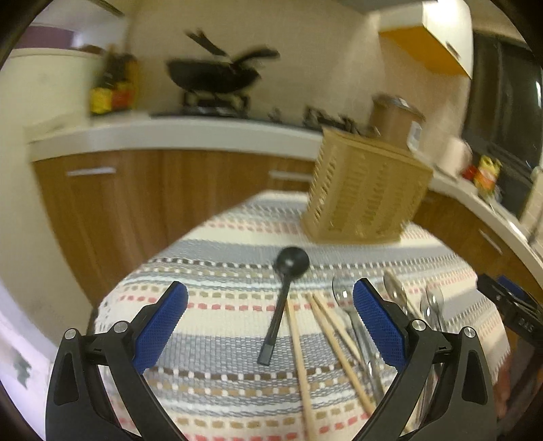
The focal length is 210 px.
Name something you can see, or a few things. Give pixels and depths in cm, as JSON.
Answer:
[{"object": "desk", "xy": [204, 244], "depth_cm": 24.3}, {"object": "matt black plastic spoon", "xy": [283, 299], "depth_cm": 19.2}]

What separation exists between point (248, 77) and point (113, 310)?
23.90 inches

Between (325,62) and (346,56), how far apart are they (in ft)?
0.428

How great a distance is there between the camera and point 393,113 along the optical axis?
26.07 inches

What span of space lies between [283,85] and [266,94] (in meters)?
0.088

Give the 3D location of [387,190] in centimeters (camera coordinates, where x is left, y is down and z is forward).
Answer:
(-15.2, -4.5, 24.1)

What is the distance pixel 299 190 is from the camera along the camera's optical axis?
18.32 inches

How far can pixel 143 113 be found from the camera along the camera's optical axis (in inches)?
17.53

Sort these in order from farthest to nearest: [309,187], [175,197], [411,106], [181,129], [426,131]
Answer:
[426,131] > [411,106] > [309,187] > [175,197] > [181,129]

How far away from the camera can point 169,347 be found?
0.444 feet

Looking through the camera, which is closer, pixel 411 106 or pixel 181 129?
pixel 181 129

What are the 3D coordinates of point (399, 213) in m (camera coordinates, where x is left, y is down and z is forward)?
(-0.194, -0.018, 0.272)

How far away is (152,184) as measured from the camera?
1.240ft

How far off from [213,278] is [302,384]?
0.442 feet

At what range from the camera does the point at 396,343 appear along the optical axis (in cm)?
6.1

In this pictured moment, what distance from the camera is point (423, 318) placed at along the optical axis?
0.613ft

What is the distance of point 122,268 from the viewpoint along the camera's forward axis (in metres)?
0.481

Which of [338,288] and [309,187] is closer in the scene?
[338,288]
